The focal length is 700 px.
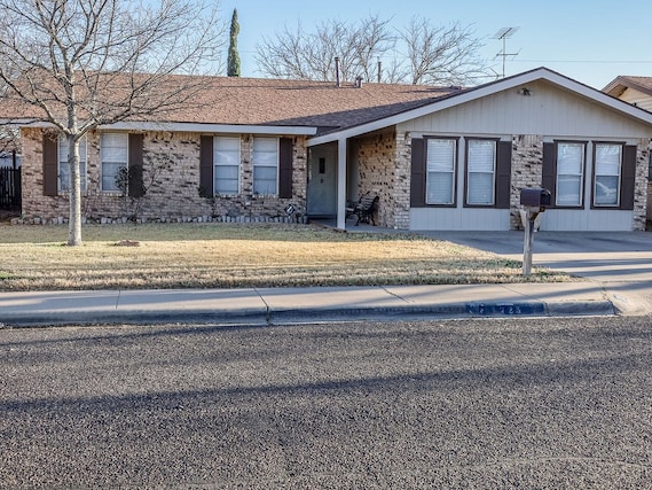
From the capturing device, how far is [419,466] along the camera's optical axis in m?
3.88

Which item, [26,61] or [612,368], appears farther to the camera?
[26,61]

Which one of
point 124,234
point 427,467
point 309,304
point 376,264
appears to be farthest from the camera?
point 124,234

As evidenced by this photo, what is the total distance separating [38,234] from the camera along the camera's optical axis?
1610 cm

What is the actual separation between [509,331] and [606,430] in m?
3.07

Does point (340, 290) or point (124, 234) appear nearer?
point (340, 290)

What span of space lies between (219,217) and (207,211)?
37 centimetres

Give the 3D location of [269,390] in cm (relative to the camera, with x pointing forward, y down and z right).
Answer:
(521, 108, -42)

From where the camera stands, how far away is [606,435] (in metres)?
4.38

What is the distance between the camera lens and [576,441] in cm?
428

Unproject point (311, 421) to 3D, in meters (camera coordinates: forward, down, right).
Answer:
(4.55, 1.14, -0.10)

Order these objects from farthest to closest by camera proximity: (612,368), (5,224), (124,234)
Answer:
(5,224)
(124,234)
(612,368)

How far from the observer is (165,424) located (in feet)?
14.7

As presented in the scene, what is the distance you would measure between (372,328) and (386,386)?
7.28 feet

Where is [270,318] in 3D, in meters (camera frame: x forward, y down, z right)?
(7.98, 0.83, -0.62)

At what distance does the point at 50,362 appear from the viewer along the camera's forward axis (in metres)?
5.93

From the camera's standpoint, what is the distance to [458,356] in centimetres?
632

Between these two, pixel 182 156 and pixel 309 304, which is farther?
pixel 182 156

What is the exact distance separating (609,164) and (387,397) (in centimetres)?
1629

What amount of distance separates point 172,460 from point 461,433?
1763 mm

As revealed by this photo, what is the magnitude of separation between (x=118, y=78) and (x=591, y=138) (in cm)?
1297

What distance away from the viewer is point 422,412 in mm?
4756

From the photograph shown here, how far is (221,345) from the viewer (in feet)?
21.8
